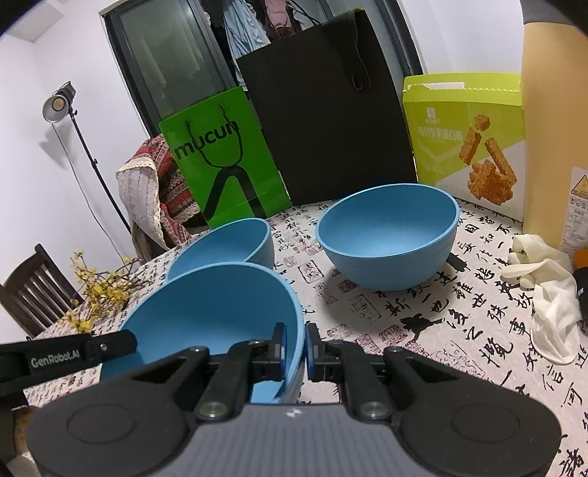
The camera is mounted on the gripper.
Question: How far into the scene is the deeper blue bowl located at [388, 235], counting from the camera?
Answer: 0.336 m

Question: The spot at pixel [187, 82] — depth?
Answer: 1.562 m

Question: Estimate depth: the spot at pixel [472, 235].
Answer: 0.301 m

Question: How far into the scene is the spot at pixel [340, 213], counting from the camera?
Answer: 0.328 m

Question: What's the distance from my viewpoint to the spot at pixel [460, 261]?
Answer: 0.275 m

